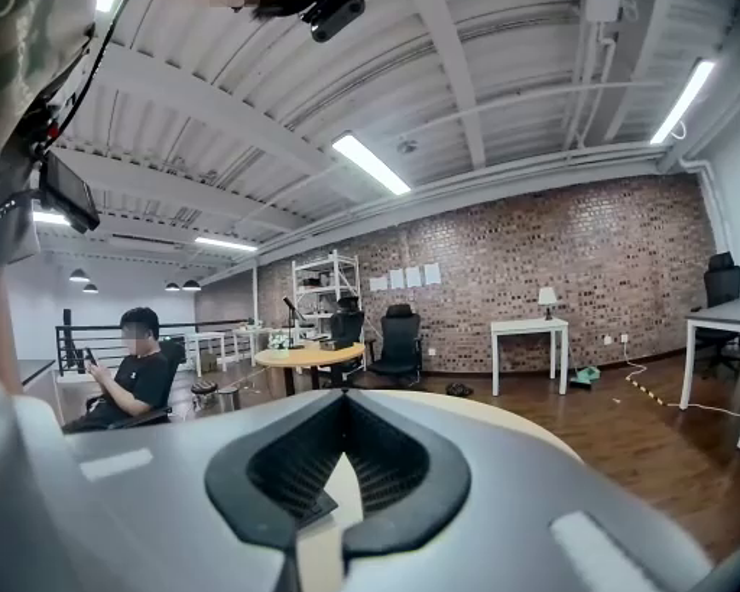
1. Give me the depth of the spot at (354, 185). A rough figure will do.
288 centimetres
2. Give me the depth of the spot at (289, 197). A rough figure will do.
322 centimetres
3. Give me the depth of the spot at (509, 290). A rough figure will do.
261 centimetres
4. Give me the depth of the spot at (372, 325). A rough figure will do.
357 centimetres
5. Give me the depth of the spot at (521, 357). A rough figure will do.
254 centimetres
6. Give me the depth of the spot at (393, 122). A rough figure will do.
190 centimetres
